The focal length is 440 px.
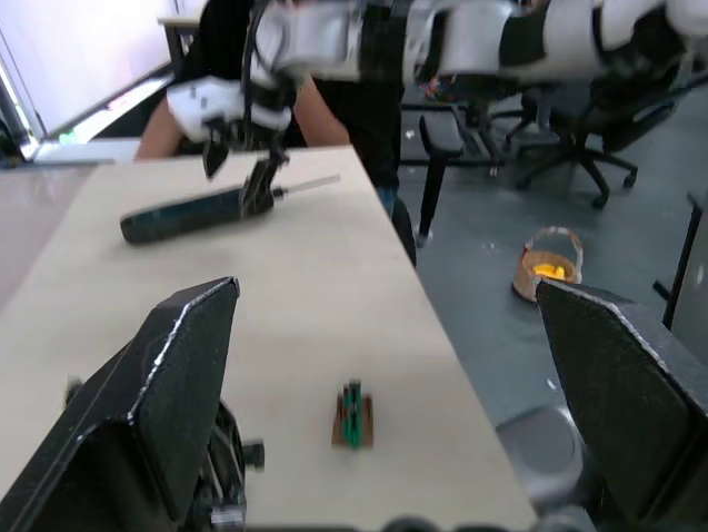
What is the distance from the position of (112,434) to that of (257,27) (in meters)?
0.400

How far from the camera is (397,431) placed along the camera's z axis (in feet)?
0.984

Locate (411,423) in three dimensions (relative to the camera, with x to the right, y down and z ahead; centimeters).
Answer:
(4.0, 10.9, 30.5)

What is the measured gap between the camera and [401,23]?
341 millimetres

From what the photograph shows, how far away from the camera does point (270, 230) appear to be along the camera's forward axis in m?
0.501

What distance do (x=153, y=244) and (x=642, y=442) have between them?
0.496 meters

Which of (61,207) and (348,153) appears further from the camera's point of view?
(348,153)

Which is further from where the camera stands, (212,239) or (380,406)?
(212,239)

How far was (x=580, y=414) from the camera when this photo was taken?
8.2 centimetres

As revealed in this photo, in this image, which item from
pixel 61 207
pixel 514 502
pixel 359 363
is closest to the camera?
pixel 514 502

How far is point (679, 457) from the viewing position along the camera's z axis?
2.38 inches

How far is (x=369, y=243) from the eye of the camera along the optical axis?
0.483m

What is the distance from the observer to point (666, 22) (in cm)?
24.4

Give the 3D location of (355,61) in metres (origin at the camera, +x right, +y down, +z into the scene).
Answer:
(0.001, -0.172, 0.367)

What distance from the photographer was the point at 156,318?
2.88 inches

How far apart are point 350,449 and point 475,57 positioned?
0.299 m

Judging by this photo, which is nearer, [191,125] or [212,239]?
[191,125]

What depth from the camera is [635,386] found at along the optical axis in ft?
0.223

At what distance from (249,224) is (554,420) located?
0.385 m

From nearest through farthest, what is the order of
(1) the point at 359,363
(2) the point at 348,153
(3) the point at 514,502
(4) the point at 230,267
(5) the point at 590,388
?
(5) the point at 590,388, (3) the point at 514,502, (1) the point at 359,363, (4) the point at 230,267, (2) the point at 348,153

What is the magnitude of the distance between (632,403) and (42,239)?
589mm

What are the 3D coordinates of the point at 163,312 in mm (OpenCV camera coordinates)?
(-33, 8, 75)

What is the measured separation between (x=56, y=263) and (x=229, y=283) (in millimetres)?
465
